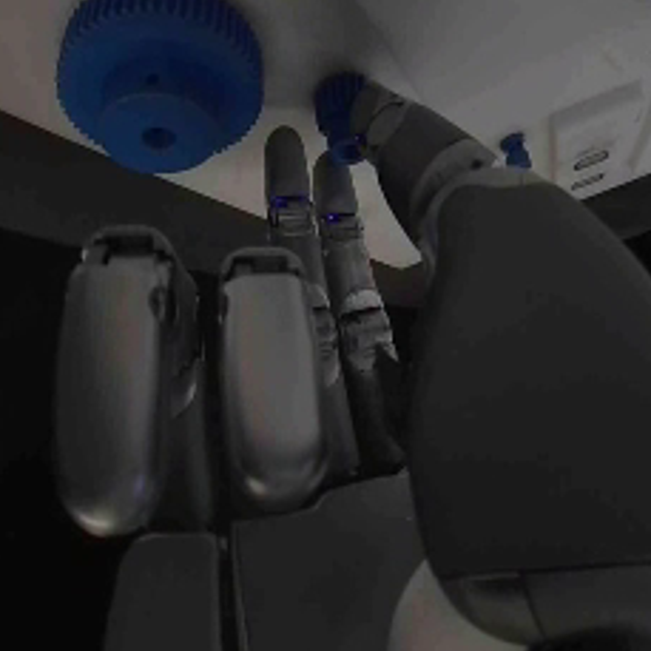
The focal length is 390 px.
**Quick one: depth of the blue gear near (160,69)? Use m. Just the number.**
0.088

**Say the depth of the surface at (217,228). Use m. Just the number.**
0.241

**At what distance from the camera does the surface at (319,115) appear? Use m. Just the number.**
0.132

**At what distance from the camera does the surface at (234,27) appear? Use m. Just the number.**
0.090

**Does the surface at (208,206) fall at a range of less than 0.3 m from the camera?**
yep

